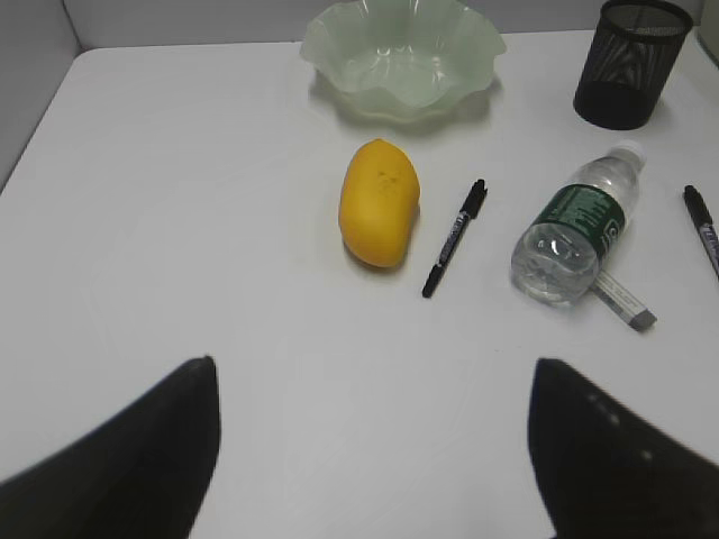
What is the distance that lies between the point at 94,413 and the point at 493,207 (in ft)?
1.160

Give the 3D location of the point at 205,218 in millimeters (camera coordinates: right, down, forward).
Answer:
(-137, -28, 490)

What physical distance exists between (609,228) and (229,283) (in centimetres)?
29.4

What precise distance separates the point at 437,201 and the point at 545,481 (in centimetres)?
40.3

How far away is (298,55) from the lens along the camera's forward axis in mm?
669

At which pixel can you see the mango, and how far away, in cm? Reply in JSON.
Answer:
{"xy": [381, 202], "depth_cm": 43.1}

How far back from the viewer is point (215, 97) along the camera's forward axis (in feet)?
2.011

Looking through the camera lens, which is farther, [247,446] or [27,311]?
[27,311]

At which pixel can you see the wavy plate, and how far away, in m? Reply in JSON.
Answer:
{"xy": [404, 57], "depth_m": 0.658}

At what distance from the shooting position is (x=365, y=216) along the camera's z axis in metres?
0.424

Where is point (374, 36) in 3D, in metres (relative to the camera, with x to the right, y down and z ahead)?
(0.017, -0.250, 0.649)

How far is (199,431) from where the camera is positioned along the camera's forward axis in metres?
0.108

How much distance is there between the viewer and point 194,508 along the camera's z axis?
0.353ft

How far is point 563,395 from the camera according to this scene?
0.330 ft

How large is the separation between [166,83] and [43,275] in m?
0.281

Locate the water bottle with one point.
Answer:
[579,225]

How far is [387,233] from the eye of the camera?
421mm

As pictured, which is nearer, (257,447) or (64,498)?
(64,498)

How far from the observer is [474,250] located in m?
0.462

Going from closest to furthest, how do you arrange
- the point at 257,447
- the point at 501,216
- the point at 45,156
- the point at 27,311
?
the point at 257,447
the point at 27,311
the point at 501,216
the point at 45,156
